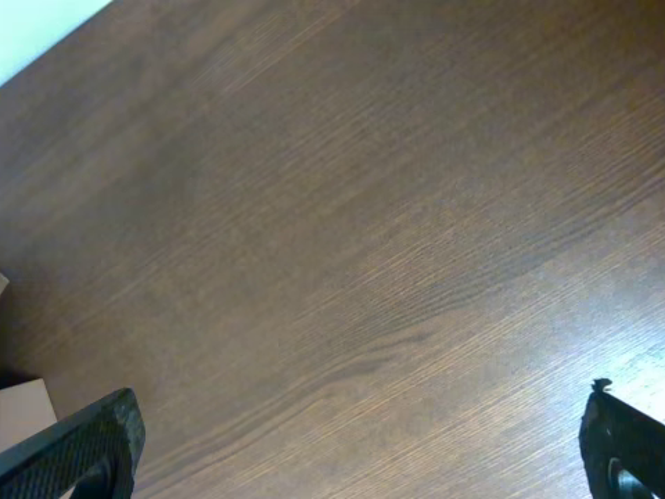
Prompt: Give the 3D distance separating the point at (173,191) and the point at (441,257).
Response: About 247 mm

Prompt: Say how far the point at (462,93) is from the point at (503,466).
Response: About 309 mm

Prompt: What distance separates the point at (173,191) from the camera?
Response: About 420 mm

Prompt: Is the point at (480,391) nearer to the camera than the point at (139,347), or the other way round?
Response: The point at (480,391)

